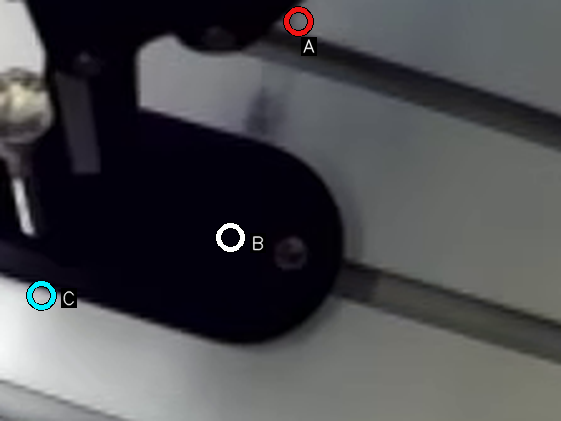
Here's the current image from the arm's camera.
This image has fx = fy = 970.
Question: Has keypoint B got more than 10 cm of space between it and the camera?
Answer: yep

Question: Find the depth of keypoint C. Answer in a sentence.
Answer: The depth of keypoint C is 21.7 cm.

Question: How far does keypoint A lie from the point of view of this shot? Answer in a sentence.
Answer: Keypoint A sits 23.4 cm from the camera.

